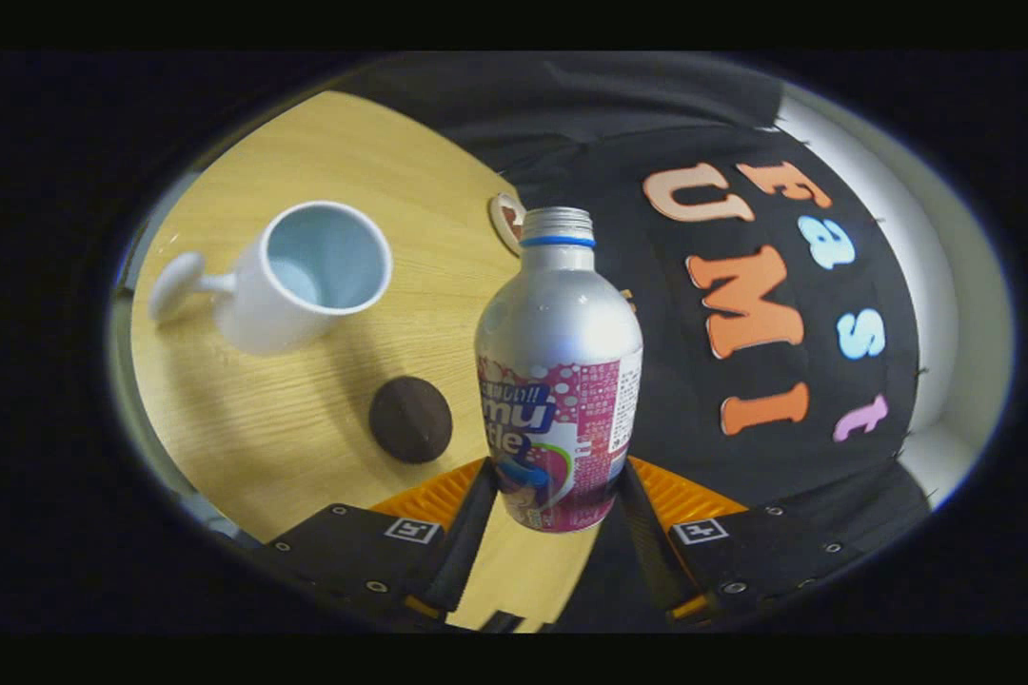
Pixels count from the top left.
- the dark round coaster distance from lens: 26.3 centimetres
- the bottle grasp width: 6.1 centimetres
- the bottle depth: 9.9 centimetres
